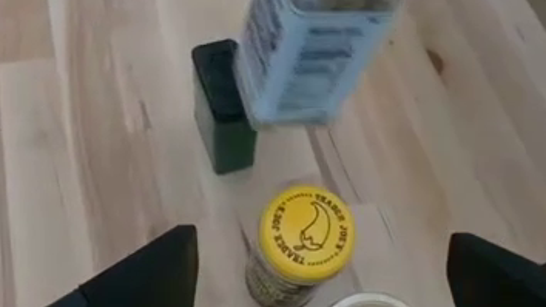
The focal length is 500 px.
the spot at (199, 219) distance to camera: 35.8 centimeters.
the spot at (397, 71) depth value: 43.7 centimeters.
viewer distance to the spot at (528, 221): 38.7 centimeters.
the spot at (400, 226) range from camera: 37.3 centimeters.
